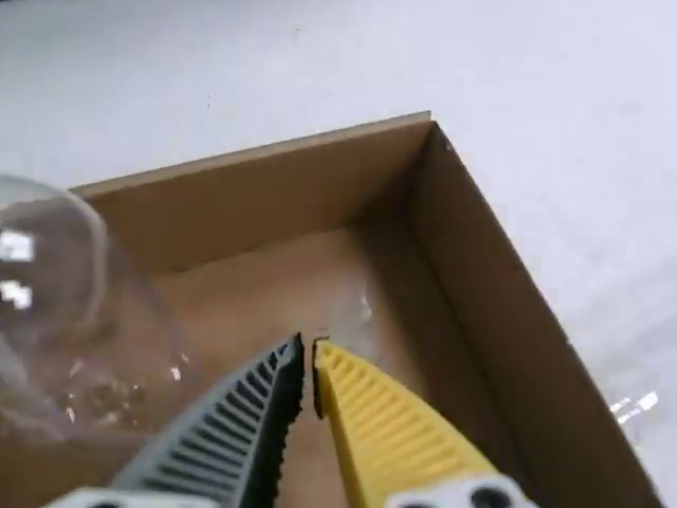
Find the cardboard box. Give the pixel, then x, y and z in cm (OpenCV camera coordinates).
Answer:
(266, 180), at (-2.7, -2.7, 17.1)

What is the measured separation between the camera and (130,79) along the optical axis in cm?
23.6

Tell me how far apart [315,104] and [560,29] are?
0.154 m

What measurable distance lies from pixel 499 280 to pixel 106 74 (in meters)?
0.209

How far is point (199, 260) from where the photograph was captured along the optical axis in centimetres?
19.9

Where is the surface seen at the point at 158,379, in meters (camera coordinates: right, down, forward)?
(-0.066, 0.044, 0.173)

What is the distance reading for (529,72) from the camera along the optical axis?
10.21 inches

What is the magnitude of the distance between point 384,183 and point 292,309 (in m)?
0.064

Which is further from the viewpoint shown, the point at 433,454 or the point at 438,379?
the point at 438,379

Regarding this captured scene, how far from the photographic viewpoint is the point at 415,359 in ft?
0.622

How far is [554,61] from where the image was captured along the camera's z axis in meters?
0.264

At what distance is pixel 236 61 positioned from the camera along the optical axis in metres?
0.245

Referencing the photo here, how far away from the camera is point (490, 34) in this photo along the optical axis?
0.887 ft

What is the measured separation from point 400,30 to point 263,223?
0.488ft

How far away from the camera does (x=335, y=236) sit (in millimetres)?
210

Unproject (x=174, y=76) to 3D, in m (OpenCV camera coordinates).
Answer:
(-0.083, -0.090, 0.238)

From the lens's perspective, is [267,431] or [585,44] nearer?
[267,431]

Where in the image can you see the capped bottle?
[53,307]

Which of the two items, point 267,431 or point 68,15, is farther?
point 68,15
